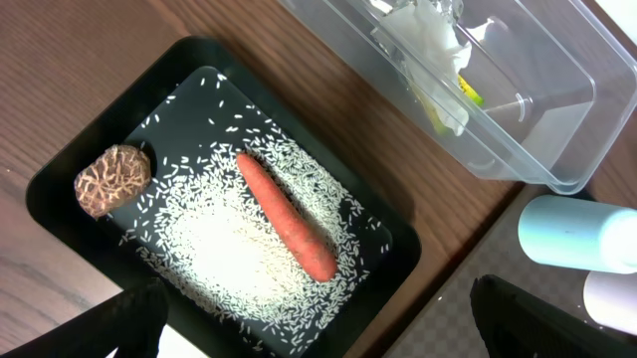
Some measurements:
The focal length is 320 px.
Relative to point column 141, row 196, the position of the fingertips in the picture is lower.
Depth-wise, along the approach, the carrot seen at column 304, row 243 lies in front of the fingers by 15.4 cm.
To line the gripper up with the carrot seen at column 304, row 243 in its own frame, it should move 1.3 cm left and 9.8 cm down.
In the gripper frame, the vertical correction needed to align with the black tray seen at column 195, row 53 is 4.9 cm up.
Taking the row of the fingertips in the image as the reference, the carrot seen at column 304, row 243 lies above it.
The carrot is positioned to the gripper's left.
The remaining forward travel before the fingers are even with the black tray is 21.8 cm.
